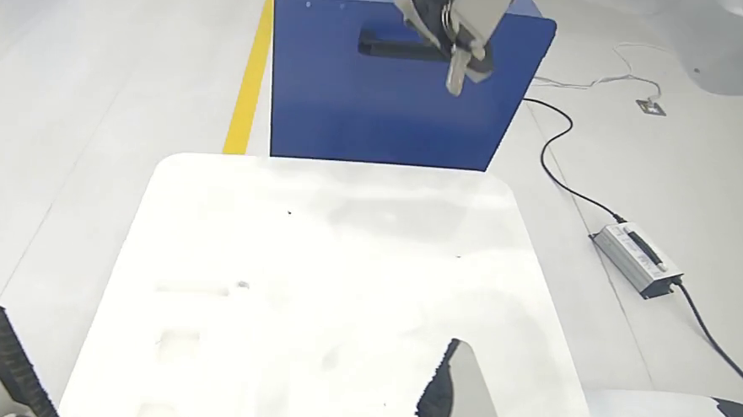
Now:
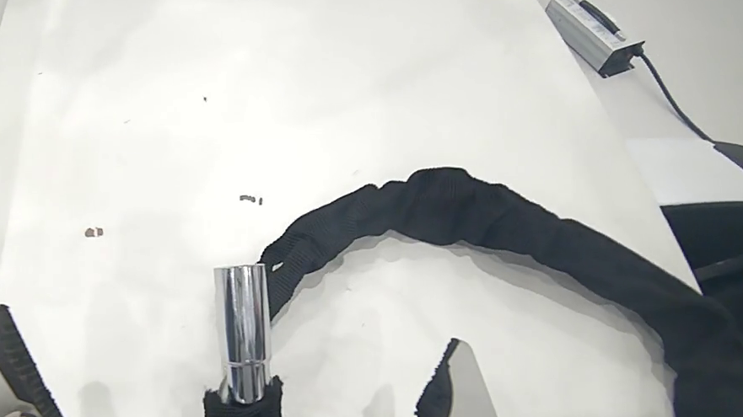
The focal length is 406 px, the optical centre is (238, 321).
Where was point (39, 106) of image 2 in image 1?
[295, 388]
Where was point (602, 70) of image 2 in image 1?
[644, 292]
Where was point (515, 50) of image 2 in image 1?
[555, 402]
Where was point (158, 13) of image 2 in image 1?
[357, 335]
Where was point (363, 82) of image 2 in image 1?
hidden
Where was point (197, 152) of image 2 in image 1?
out of view
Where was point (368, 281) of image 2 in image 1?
out of view
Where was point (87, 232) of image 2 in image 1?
out of view
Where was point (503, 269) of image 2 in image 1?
out of view
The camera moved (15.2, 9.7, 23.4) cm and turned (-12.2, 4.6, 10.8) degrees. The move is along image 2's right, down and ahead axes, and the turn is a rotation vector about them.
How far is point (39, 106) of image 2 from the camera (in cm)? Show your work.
In image 1: (295, 388)
Lens distortion: small
Without the rotation = (295, 388) rotated by (12.2, -4.6, -10.8) degrees = (265, 293)
Shift in x = 265 - 39 = 226 px
Pixels from centre = 265 - 238 = 27 px
Depth = (focal length * move right - pixels from centre * move ahead) / shift = (406 * 15.2 - 27 * 23.4) / 226 = (6171.2 - 631.8) / 226 = 5539.4 / 226 = 24.5 cm
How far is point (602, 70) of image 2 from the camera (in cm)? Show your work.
In image 1: (644, 292)
Lens distortion: too large to triangulate
Depth by eye ~ 101.1 cm
